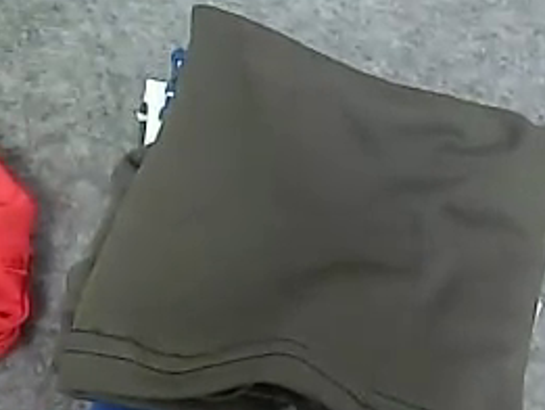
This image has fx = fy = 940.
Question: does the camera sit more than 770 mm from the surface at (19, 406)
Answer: No.

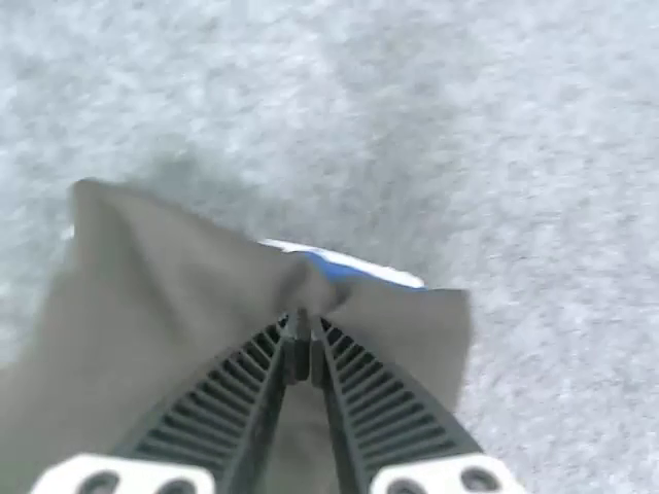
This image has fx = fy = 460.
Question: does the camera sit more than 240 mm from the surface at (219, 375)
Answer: No.

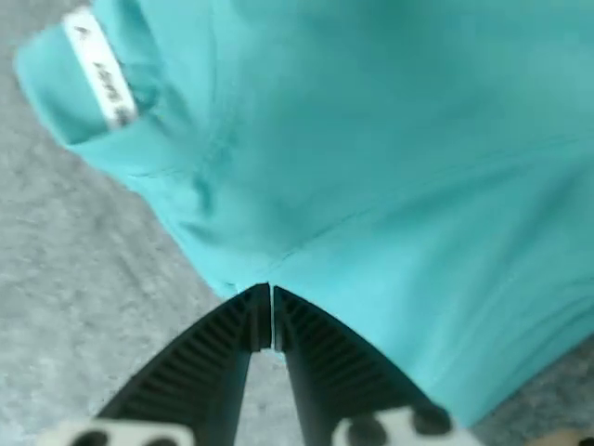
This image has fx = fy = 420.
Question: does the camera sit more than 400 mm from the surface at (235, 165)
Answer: No.

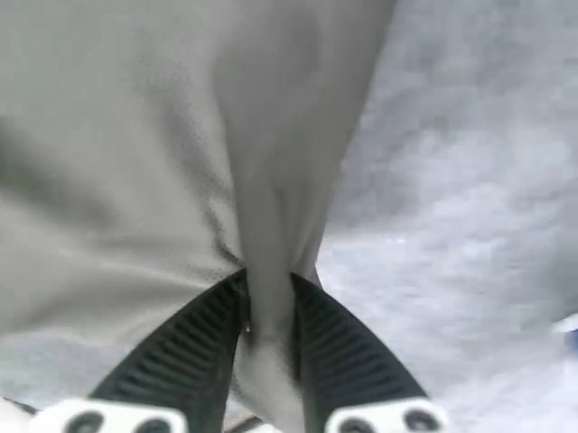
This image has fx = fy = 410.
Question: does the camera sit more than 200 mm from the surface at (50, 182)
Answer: No.

